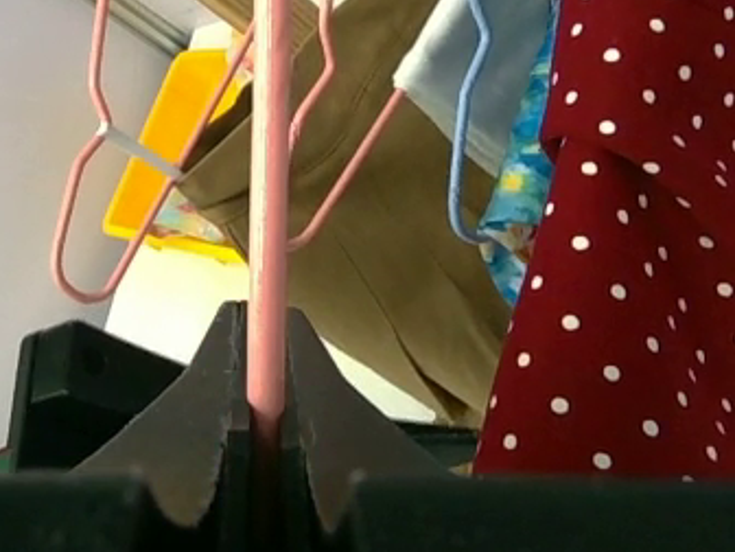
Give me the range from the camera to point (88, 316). I'd estimate 105.4 centimetres.
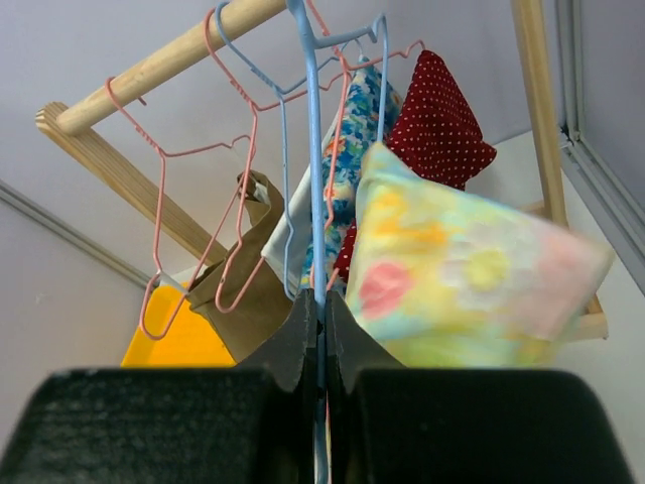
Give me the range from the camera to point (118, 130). I'd estimate 81.2 centimetres.
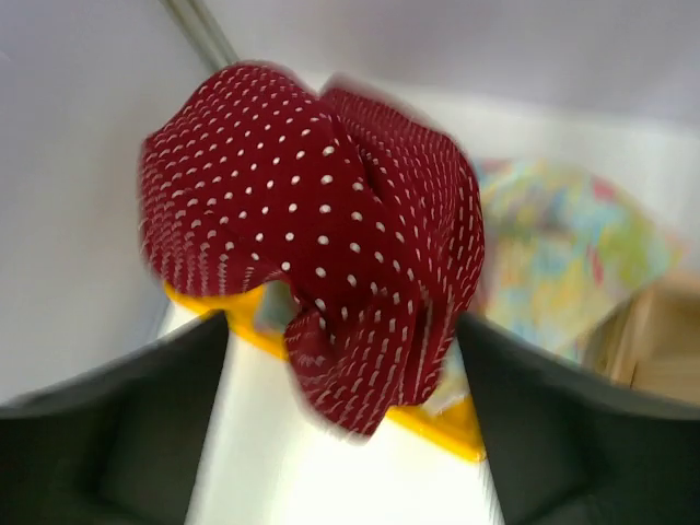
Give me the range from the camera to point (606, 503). I'd estimate 7.0 centimetres.
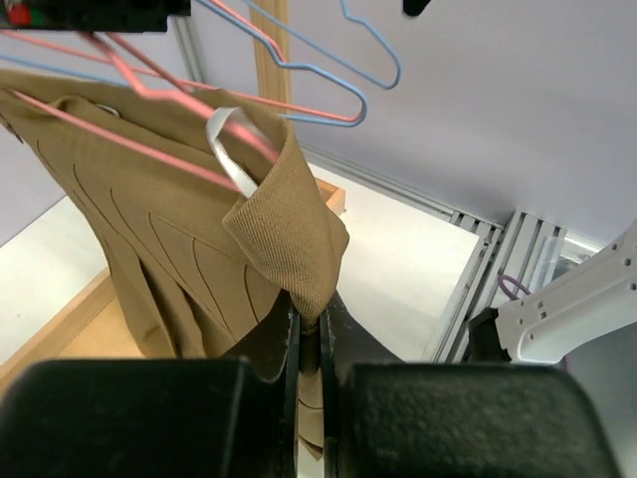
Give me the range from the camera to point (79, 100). I'd estimate 20.4 centimetres.
